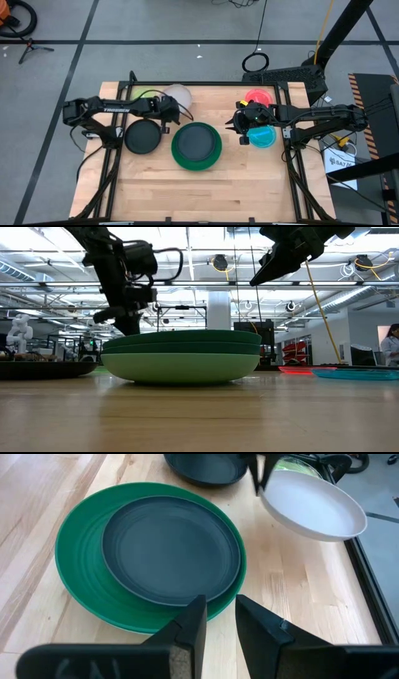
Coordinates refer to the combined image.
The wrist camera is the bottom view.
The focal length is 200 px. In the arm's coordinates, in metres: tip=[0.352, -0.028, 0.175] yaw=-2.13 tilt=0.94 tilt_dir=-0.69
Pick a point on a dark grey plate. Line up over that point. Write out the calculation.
Dark grey plate: at (171, 548)
Spot straight below the gripper: (184, 656)
Offset right in the picture ~ -0.030 m
Offset up in the picture ~ 0.142 m
Picture right, in the arm's axes = (cos(yaw), sin(yaw)) = (cos(-2.13), sin(-2.13)) = (-0.531, -0.848)
Picture up, in the arm's axes = (-sin(yaw), cos(yaw)) = (0.848, -0.531)
Move = offset right * picture right + offset up * picture up = -0.030 * (-0.531, -0.848) + 0.142 * (0.848, -0.531) = (0.136, -0.050) m
Goal = tip + move = (0.352, -0.028) + (0.136, -0.050) = (0.488, -0.078) m
Distance to move = sqrt(0.136**2 + (-0.050)**2) = 0.145 m
Lined up already (within 0.02 m)? 0.145 >= 0.02, so no
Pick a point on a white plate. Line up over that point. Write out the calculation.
White plate: at (312, 504)
Spot straight below the gripper: (184, 656)
Offset right in the picture ~ 0.215 m
Offset up in the picture ~ 0.255 m
Picture right, in the arm's axes = (cos(yaw), sin(yaw)) = (cos(-2.13), sin(-2.13)) = (-0.531, -0.848)
Picture up, in the arm's axes = (-sin(yaw), cos(yaw)) = (0.848, -0.531)
Move = offset right * picture right + offset up * picture up = 0.215 * (-0.531, -0.848) + 0.255 * (0.848, -0.531) = (0.102, -0.318) m
Goal = tip + move = (0.352, -0.028) + (0.102, -0.318) = (0.454, -0.346) m
Distance to move = sqrt(0.102**2 + (-0.318)**2) = 0.334 m
Lined up already (within 0.02 m)? 0.334 >= 0.02, so no
